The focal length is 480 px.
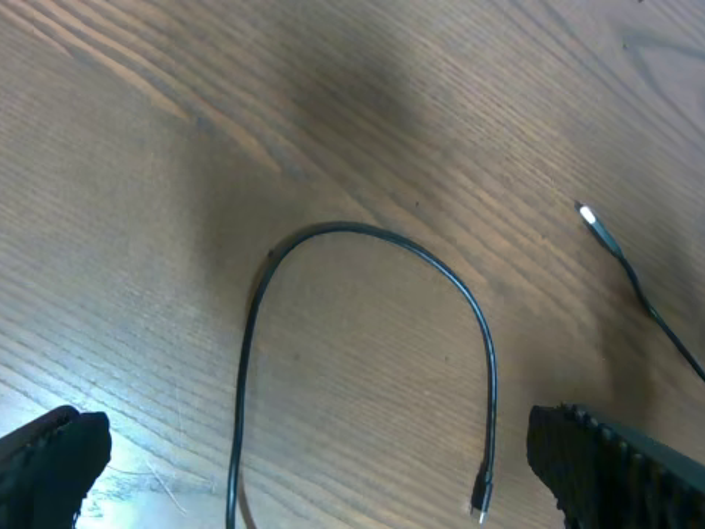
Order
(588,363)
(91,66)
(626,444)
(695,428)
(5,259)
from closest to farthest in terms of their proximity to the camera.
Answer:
(626,444), (5,259), (91,66), (588,363), (695,428)

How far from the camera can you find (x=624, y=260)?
375 mm

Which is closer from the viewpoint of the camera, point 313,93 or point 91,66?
point 91,66

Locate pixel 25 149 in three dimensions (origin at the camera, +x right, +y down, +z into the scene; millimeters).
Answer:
(-181, -64, 250)

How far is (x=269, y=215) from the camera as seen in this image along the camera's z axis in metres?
0.291

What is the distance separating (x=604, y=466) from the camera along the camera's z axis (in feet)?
0.254

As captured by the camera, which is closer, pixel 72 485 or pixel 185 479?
pixel 72 485

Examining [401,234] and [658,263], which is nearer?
[401,234]

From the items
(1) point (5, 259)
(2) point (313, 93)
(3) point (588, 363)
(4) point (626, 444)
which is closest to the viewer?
(4) point (626, 444)

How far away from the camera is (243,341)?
278 millimetres

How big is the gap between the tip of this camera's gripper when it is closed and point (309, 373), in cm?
19.8

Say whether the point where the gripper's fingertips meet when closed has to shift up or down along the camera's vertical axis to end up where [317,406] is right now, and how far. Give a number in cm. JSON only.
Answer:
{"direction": "down", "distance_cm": 5.2}

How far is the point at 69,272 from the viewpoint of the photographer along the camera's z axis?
25.1 cm

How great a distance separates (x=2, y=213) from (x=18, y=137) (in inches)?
1.72

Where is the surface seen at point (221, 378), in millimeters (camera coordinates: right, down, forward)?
(-77, 66, 271)

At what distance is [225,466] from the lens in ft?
0.877

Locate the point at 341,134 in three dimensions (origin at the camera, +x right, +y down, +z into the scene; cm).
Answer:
(-0.8, -8.5, 31.3)

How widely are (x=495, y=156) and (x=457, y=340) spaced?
0.442 feet

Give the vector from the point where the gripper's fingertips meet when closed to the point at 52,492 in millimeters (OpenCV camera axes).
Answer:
(-44, 6, -17)

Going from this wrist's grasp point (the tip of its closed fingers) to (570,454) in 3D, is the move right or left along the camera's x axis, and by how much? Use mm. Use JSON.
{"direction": "right", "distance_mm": 46}

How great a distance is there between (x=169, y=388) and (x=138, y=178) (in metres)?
0.122

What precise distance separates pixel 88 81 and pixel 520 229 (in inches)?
11.70

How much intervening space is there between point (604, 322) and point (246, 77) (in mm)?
309

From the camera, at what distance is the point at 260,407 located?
10.92 inches

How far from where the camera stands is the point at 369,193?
0.315m

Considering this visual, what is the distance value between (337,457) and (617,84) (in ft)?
1.179

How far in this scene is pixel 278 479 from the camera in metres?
0.276
